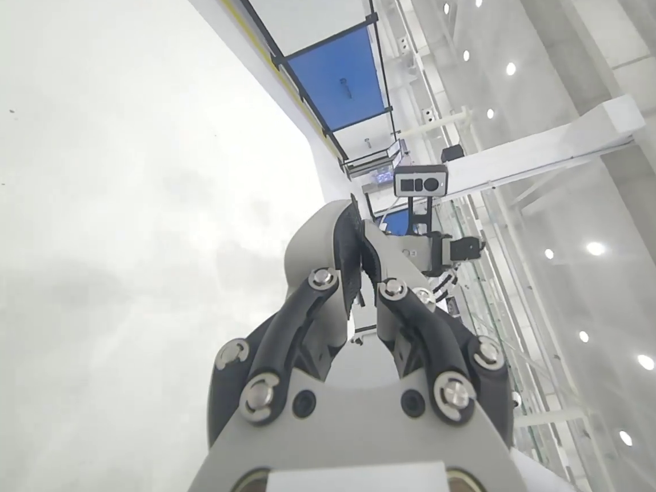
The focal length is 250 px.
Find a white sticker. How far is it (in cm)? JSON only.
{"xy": [410, 483], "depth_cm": 4.5}
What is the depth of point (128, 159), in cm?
22.1
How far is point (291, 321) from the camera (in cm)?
7.7
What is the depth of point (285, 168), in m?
0.555
